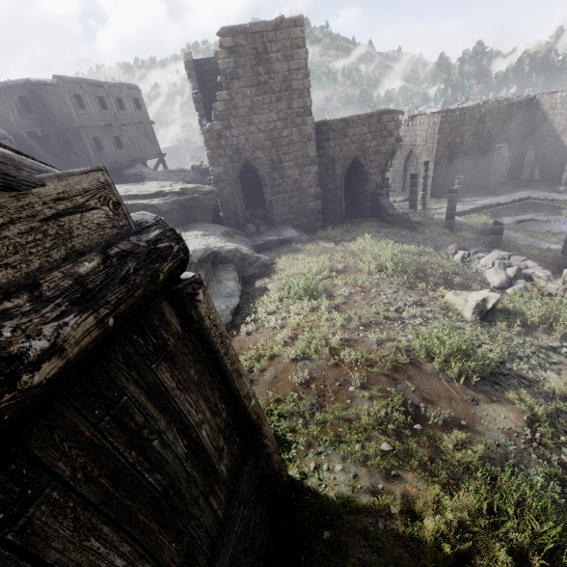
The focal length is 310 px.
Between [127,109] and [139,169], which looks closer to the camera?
[139,169]

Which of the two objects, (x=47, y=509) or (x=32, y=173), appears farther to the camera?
(x=32, y=173)

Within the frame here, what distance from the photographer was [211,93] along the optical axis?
20.3m

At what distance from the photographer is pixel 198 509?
2187mm

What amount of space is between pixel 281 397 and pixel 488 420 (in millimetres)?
3707

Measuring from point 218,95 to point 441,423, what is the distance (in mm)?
16755

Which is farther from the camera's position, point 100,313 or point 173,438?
point 173,438

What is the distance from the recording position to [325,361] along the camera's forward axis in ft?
22.2

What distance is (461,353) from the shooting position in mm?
6552

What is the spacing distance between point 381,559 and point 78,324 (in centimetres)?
387

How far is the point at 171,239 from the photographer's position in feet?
7.13

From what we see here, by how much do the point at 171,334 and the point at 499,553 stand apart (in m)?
4.27

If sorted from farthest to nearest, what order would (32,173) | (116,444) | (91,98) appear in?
(91,98) > (116,444) > (32,173)

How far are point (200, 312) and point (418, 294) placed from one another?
9070 millimetres

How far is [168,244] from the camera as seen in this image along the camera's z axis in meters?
2.13

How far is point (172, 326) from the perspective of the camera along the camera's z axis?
2195mm

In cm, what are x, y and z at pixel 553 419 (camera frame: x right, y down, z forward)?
(492, 250, 564)

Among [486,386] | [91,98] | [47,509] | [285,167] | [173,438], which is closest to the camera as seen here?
[47,509]

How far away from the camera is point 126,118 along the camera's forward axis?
1040 inches

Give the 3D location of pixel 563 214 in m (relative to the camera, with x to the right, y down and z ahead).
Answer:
(19.39, -4.73, 21.86)

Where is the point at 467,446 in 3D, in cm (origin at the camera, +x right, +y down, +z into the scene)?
(289, 258, 483)

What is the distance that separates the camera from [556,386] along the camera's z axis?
6.34m

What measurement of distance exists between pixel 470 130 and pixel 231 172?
76.7 feet
